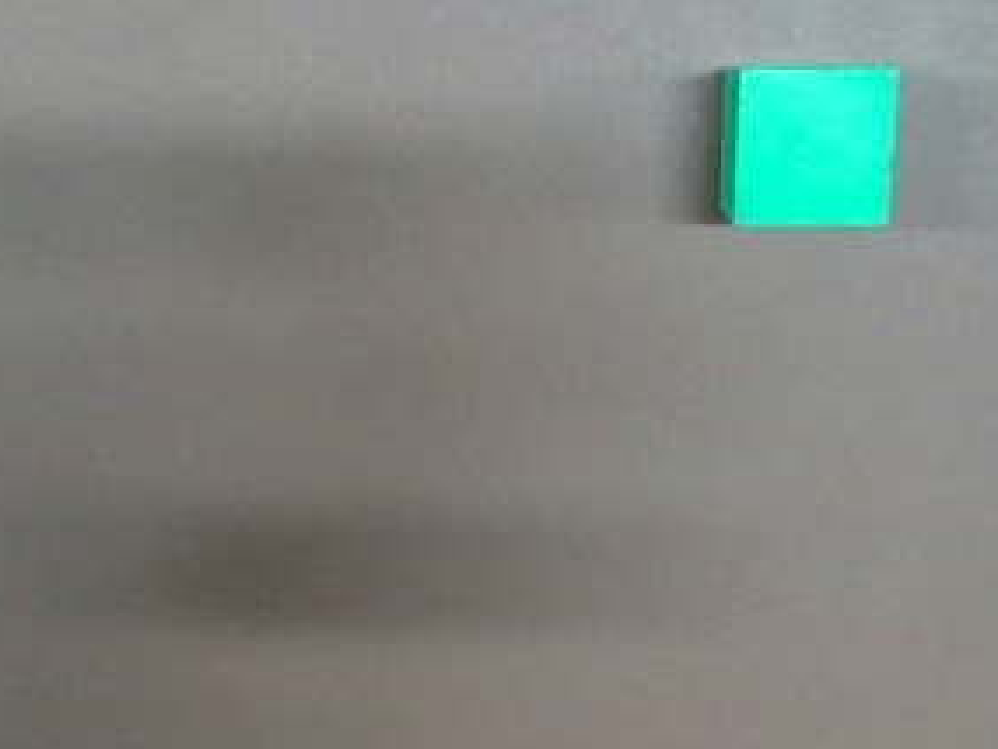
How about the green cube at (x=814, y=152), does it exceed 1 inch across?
Yep

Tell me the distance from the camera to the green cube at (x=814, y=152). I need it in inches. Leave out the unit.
12.0

